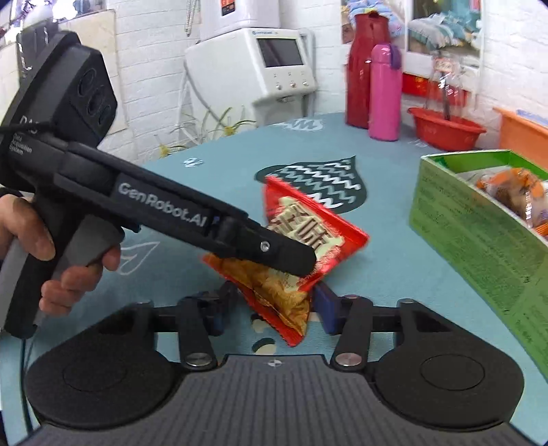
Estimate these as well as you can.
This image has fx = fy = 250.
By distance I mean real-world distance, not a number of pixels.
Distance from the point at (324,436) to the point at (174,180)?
37 cm.

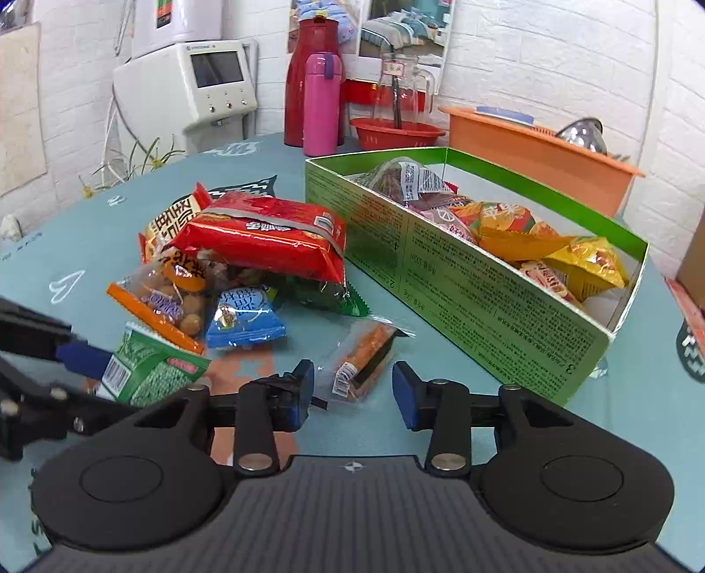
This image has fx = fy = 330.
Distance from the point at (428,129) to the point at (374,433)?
61 cm.

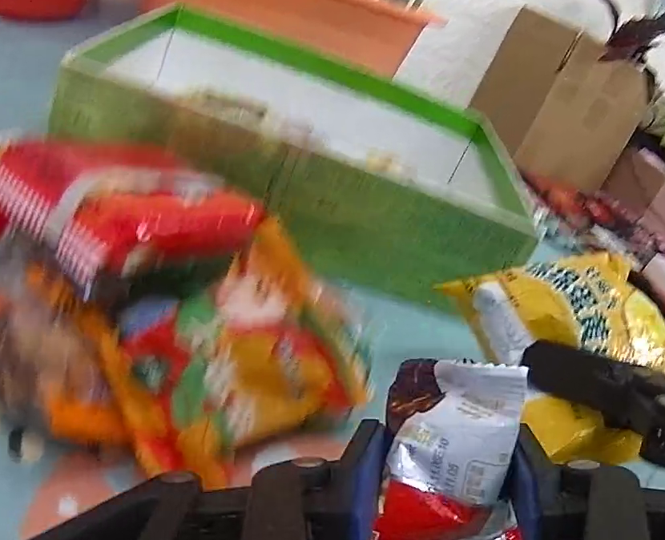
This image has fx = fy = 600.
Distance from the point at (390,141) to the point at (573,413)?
35 cm.

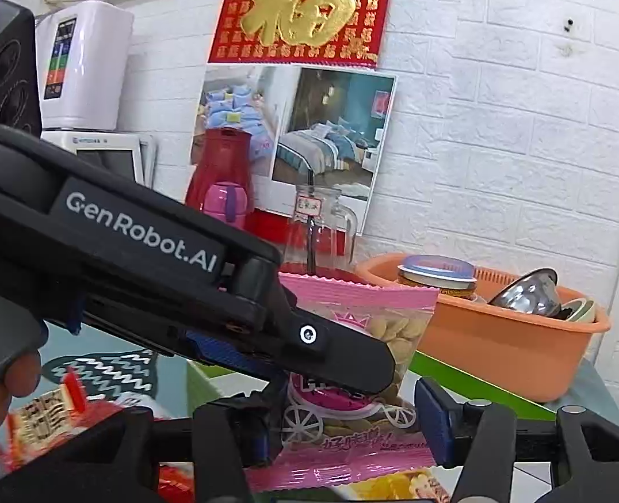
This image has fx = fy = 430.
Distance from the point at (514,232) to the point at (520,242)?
2 cm.

